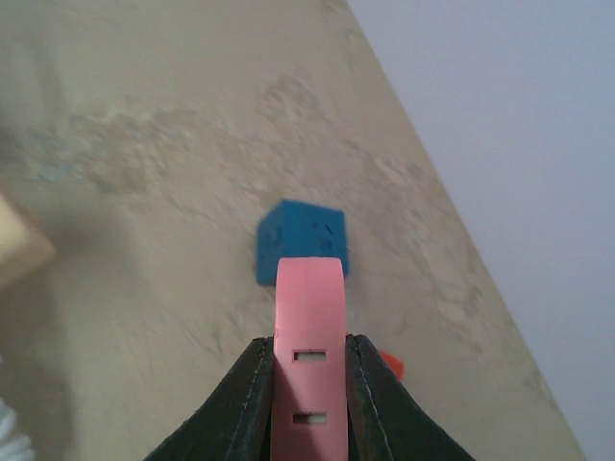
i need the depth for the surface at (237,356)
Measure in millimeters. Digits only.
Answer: 296
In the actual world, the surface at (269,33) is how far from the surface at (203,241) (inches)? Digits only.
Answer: 11.3
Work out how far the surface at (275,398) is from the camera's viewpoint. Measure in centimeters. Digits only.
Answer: 8.5
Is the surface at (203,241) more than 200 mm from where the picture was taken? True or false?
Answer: True
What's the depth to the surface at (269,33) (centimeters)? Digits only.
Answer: 45.4
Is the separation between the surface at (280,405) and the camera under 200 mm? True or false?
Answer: True
